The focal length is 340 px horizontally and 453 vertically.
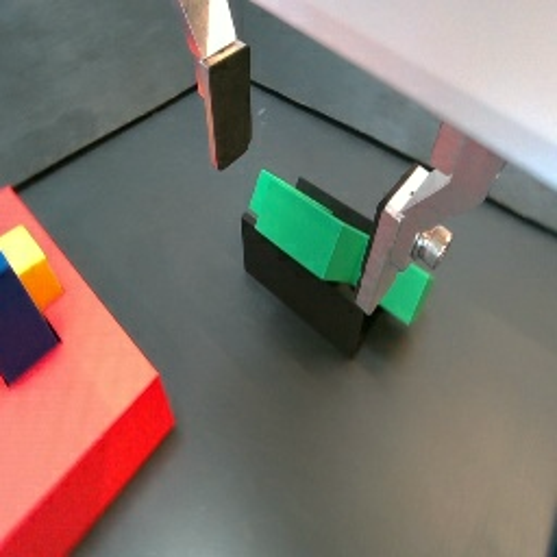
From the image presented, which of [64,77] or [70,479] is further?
[64,77]

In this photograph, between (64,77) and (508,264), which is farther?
(64,77)

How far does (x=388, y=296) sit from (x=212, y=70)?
6.88 inches

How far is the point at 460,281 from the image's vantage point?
0.316 metres

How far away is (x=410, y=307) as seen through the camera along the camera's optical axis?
0.804 feet

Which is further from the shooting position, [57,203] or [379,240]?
[57,203]

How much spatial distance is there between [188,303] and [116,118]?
0.275 meters

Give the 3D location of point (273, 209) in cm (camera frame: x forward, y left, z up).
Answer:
(24.1, -0.1, 3.8)

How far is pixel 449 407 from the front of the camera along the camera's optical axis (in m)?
0.250

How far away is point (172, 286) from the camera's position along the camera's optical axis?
0.318m

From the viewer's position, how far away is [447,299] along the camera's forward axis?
30.5 centimetres

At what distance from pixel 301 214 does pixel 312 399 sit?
0.341 ft

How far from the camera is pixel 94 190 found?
1.310 ft

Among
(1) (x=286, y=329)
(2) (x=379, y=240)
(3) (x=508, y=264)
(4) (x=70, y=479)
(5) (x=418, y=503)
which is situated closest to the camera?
(2) (x=379, y=240)

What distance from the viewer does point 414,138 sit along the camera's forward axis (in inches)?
16.35

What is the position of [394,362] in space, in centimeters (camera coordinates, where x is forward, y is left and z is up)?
(27.1, -9.8, -4.9)

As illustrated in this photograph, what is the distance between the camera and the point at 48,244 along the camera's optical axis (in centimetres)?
26.8

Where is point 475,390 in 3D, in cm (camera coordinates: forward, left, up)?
(25.6, -15.4, -6.2)

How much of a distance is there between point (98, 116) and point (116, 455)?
370mm

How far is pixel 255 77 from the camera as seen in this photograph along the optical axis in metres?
0.536

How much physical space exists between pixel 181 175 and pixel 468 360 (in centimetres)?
33.5

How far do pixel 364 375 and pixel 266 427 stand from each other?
82 millimetres

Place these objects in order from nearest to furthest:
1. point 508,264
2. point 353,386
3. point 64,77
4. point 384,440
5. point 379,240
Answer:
point 379,240, point 384,440, point 353,386, point 508,264, point 64,77
